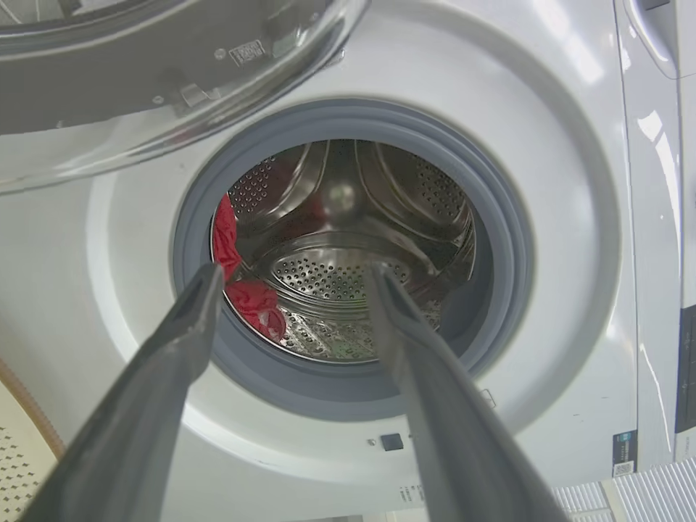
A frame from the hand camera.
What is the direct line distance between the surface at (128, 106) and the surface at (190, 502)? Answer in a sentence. The distance of the surface at (128, 106) from the surface at (190, 502) is about 0.504 meters.
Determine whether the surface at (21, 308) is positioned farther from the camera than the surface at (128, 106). yes
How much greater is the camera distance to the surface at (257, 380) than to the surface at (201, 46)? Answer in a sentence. Subtracting the depth of the surface at (201, 46) from that of the surface at (257, 380) gives 0.201 meters.
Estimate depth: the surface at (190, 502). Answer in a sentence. In camera coordinates, the surface at (190, 502) has a depth of 0.466 meters.
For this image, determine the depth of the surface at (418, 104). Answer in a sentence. The distance between the camera and the surface at (418, 104) comes out to 0.298 meters.
